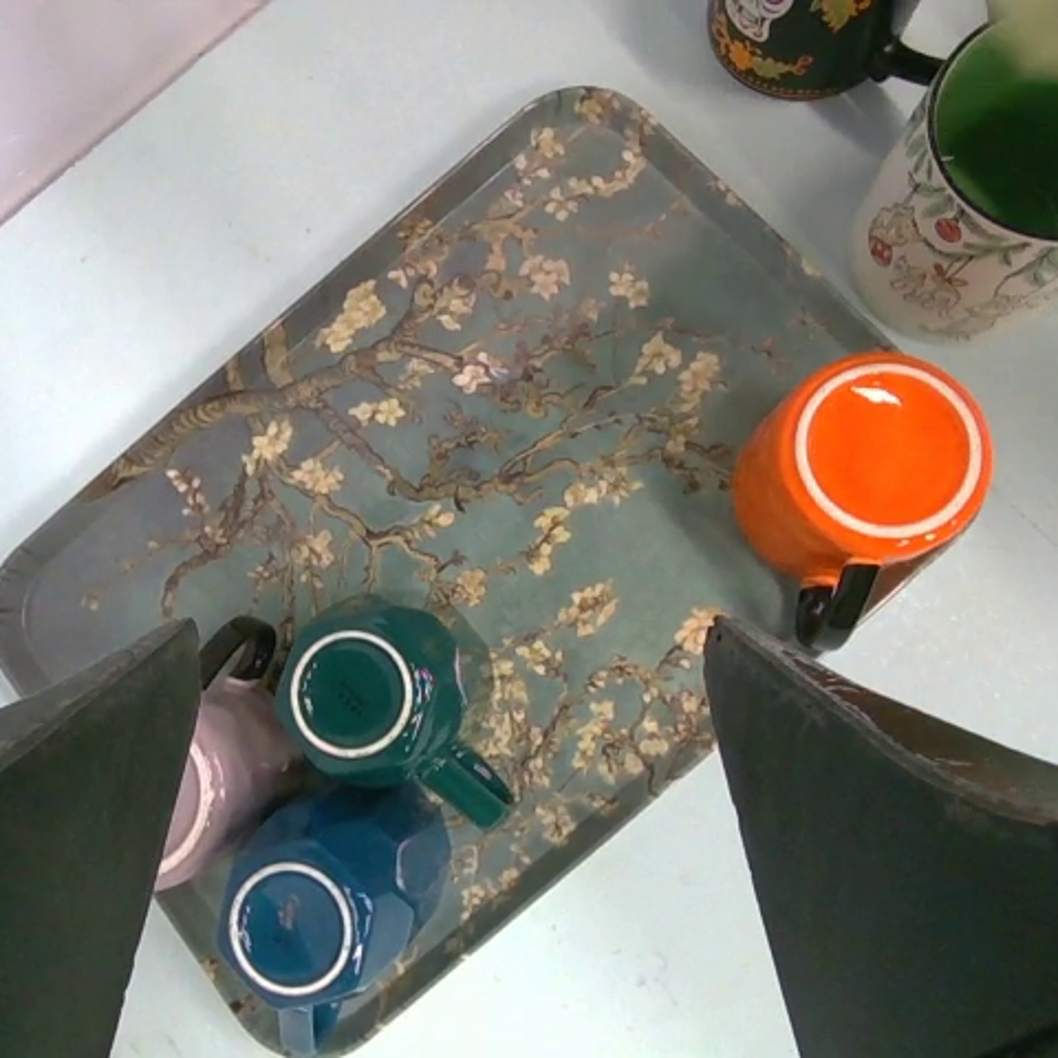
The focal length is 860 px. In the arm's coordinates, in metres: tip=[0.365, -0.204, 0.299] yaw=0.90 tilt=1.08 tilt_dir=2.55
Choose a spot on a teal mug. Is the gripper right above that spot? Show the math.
Teal mug: at (373, 693)
Spot straight below the gripper: (548, 678)
Offset right in the image ≈ -0.059 m
Offset up in the image ≈ -0.008 m
Image right, in the arm's axes = (cos(yaw), sin(yaw)) = (cos(0.90), sin(0.90)) = (0.622, 0.783)
Image up, in the arm's axes = (-sin(yaw), cos(yaw)) = (-0.783, 0.622)
Move = offset right × image right + offset up × image up = -0.059 × (0.622, 0.783) + (-0.008) × (-0.783, 0.622) = (-0.030, -0.051) m
Target = tip + move = (0.365, -0.204) + (-0.030, -0.051) = (0.335, -0.255) m
Distance to move = √((-0.030)² + (-0.051)²) = 0.059 m
Lined up (within 0.02 m)? 0.059 ≥ 0.02, so no
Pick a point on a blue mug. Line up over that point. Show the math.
Blue mug: at (333, 891)
Spot straight below the gripper: (548, 678)
Offset right in the image ≈ -0.074 m
Offset up in the image ≈ -0.079 m
Image right, in the arm's axes = (cos(yaw), sin(yaw)) = (cos(0.90), sin(0.90)) = (0.622, 0.783)
Image up, in the arm's axes = (-sin(yaw), cos(yaw)) = (-0.783, 0.622)
Move = offset right × image right + offset up × image up = -0.074 × (0.622, 0.783) + (-0.079) × (-0.783, 0.622) = (0.016, -0.107) m
Target = tip + move = (0.365, -0.204) + (0.016, -0.107) = (0.381, -0.311) m
Distance to move = √(0.016² + (-0.107)²) = 0.108 m
Already lined up (within 0.02 m)? 0.108 ≥ 0.02, so no
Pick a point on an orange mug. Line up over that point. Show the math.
Orange mug: at (867, 468)
Spot straight below the gripper: (548, 678)
Offset right in the image ≈ 0.132 m
Offset up in the image ≈ 0.077 m
Image right, in the arm's axes = (cos(yaw), sin(yaw)) = (cos(0.90), sin(0.90)) = (0.622, 0.783)
Image up, in the arm's axes = (-sin(yaw), cos(yaw)) = (-0.783, 0.622)
Move = offset right × image right + offset up × image up = 0.132 × (0.622, 0.783) + 0.077 × (-0.783, 0.622) = (0.022, 0.151) m
Target = tip + move = (0.365, -0.204) + (0.022, 0.151) = (0.387, -0.053) m
Distance to move = √(0.022² + 0.151²) = 0.153 m
Already lined up (within 0.02 m)? 0.153 ≥ 0.02, so no
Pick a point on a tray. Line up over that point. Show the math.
Tray: at (490, 424)
Spot straight below the gripper: (548, 678)
Offset right in the image ≈ -0.026 m
Offset up in the image ≈ 0.129 m
Image right, in the arm's axes = (cos(yaw), sin(yaw)) = (cos(0.90), sin(0.90)) = (0.622, 0.783)
Image up, in the arm's axes = (-sin(yaw), cos(yaw)) = (-0.783, 0.622)
Move = offset right × image right + offset up × image up = -0.026 × (0.622, 0.783) + 0.129 × (-0.783, 0.622) = (-0.117, 0.060) m
Target = tip + move = (0.365, -0.204) + (-0.117, 0.060) = (0.248, -0.144) m
Distance to move = √((-0.117)² + 0.060²) = 0.131 m
Already lined up (within 0.02 m)? 0.131 ≥ 0.02, so no
